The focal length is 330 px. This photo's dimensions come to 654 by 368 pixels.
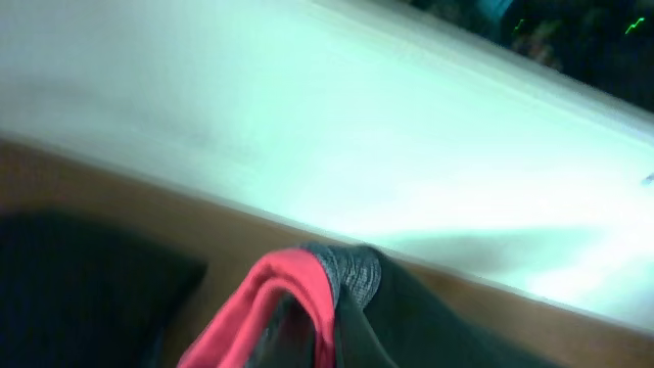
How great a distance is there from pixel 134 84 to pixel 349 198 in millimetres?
367

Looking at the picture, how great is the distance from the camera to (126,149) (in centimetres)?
53.8

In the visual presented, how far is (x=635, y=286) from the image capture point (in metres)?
0.667

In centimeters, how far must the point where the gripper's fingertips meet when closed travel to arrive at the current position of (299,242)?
52.2

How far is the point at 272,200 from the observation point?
0.587m

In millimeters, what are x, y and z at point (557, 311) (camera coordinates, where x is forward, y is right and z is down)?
(721, 504, 278)

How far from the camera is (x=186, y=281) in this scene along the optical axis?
0.408 metres

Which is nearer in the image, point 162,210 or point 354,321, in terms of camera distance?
point 354,321

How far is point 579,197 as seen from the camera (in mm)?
533

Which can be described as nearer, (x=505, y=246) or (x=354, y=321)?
(x=354, y=321)

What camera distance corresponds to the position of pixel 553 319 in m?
0.699

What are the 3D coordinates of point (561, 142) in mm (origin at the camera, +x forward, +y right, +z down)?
(470, 334, -60)

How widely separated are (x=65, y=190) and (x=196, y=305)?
0.931 ft

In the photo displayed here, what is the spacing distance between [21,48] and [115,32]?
0.468ft

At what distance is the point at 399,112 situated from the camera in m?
0.460

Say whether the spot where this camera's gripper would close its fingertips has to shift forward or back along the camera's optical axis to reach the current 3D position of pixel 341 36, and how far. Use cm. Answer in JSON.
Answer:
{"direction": "forward", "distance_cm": 30.6}

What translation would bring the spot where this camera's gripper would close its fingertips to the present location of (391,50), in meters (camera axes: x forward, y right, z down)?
(0.313, 0.080, -0.199)

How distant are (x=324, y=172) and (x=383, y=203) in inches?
4.73

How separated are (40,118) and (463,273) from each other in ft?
2.621

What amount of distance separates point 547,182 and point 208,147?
1.754ft

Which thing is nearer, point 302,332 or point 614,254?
point 302,332

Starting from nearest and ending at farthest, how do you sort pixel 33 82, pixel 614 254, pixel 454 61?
pixel 454 61 → pixel 33 82 → pixel 614 254

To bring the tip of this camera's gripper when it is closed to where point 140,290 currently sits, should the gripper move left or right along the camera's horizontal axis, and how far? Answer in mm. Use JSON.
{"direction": "left", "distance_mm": 216}

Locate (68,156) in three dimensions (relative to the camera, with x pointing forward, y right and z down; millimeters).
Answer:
(557, -439, -47)

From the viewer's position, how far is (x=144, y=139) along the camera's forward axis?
1.712ft

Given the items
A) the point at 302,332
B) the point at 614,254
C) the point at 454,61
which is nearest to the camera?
the point at 302,332

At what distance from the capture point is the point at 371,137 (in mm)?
489
